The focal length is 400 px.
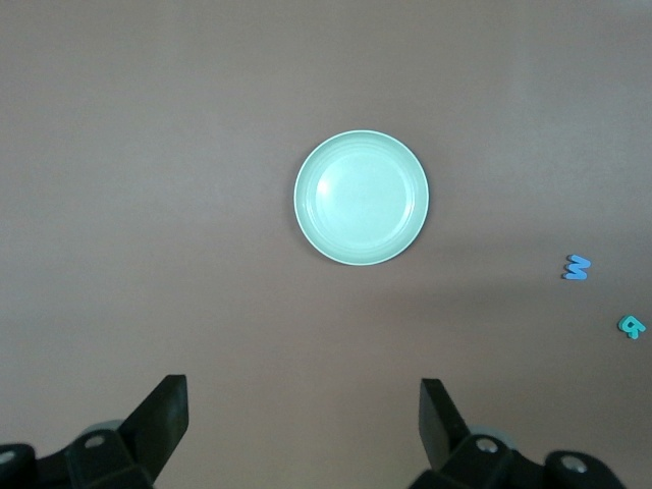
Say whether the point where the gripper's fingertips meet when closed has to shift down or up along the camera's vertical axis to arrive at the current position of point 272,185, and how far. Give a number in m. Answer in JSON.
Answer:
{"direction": "up", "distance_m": 0.160}

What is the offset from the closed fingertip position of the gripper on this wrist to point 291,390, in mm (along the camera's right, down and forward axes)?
(-51, 171, 483)

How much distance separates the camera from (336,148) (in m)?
0.591

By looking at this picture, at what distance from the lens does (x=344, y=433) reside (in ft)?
2.142

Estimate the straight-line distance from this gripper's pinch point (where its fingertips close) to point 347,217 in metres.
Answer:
0.461

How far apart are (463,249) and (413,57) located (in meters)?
0.300

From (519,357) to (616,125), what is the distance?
1.263 feet

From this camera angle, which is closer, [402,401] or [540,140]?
[540,140]

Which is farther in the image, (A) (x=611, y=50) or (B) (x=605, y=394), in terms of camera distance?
(B) (x=605, y=394)

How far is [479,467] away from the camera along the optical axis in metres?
0.097

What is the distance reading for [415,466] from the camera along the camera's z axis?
25.83 inches

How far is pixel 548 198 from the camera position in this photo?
0.605 metres

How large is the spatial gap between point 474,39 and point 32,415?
0.933m

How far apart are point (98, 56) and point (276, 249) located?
1.310 feet

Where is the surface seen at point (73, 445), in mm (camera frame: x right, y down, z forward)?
(-69, 53, 106)

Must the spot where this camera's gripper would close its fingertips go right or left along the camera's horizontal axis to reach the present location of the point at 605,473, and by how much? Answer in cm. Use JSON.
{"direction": "right", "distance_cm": 7.6}

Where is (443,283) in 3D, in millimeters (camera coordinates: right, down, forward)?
(181, 55, 623)

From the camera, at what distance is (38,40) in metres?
0.595

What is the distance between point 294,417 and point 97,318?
36.2 cm

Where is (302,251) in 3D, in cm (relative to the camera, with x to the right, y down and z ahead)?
(-4.3, 0.4, 62.2)

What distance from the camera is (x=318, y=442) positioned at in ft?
2.152

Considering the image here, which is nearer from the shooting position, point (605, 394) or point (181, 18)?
point (181, 18)

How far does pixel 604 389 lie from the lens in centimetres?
63.7

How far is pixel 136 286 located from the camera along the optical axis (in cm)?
63.4

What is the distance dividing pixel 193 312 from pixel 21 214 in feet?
1.028
